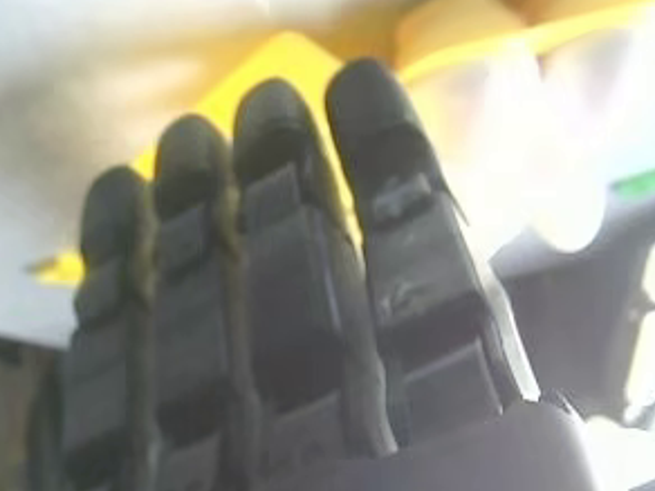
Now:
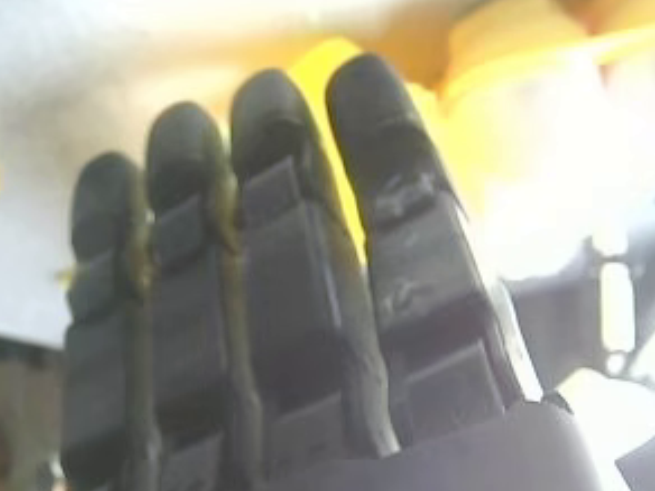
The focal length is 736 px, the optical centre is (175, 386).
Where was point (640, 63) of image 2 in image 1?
[576, 54]
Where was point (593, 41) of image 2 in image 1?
[531, 32]
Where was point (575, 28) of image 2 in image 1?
[514, 19]
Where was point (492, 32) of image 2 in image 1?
[436, 25]
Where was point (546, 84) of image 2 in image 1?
[486, 73]
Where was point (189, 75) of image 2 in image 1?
[152, 68]
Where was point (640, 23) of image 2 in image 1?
[573, 15]
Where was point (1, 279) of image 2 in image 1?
out of view
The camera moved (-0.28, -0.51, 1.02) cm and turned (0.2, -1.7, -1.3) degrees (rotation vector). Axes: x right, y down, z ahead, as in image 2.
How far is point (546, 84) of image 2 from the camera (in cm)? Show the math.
Same point in image 1: (486, 73)
Lens distortion: small
Corrected for the turn = (486, 73) rotated by (-0.2, 1.7, 1.3) degrees = (519, 79)
Shift in x = 519 - 546 = -27 px
Pixels from centre = 519 - 175 = 344 px
Depth = (focal length × move right - pixels from centre × move ahead) / shift = (736 × (-0.28) - 344 × 1.02) / (-27) = (-206.08 - 350.88) / (-27) = -556.96 / (-27) = 20.6 cm
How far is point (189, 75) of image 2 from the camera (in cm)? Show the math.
Same point in image 1: (152, 68)
Lens distortion: small
Corrected for the turn = (152, 68) rotated by (-0.2, 1.7, 1.3) degrees = (181, 71)
Shift in x = 181 - 189 = -8 px, too small to triangulate
Estimated depth ≈ 22.3 cm
